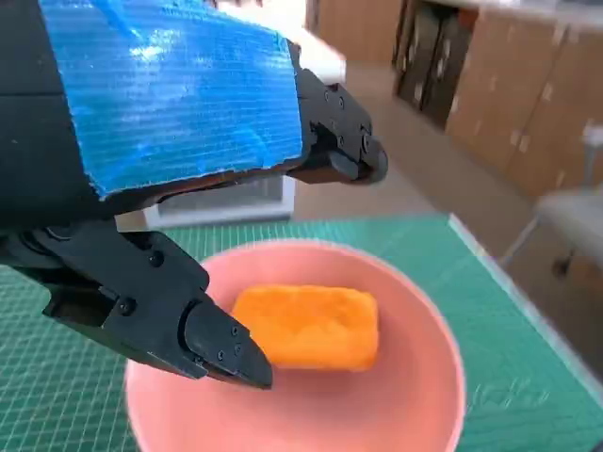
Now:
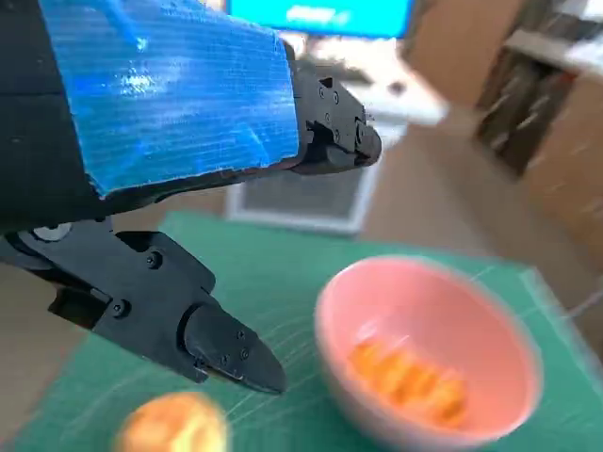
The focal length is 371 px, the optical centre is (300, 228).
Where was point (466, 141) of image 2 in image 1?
[388, 98]
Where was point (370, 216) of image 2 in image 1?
[304, 192]
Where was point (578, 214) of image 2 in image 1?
[503, 148]
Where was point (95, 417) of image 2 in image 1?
out of view
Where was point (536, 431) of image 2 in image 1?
[487, 423]
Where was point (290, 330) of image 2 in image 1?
hidden
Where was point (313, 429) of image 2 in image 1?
out of view
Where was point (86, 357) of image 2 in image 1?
out of view
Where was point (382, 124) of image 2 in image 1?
hidden
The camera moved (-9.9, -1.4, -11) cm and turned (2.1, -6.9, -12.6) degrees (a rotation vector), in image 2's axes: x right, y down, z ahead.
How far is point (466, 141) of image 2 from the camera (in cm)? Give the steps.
In image 1: (388, 98)
Lens distortion: small
Corrected for the turn = (388, 98) rotated by (-2.1, 6.9, 12.6) degrees = (461, 136)
Shift in x = 461 - 466 = -5 px, too small to triangulate
Depth by eye ≈ 316.4 cm
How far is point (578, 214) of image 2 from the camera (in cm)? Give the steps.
In image 1: (503, 148)
Lens distortion: small
Corrected for the turn = (503, 148) rotated by (-2.1, 6.9, 12.6) degrees = (576, 211)
Shift in y = 211 - 214 = -3 px, too small to triangulate
Depth by eye ≈ 202.6 cm
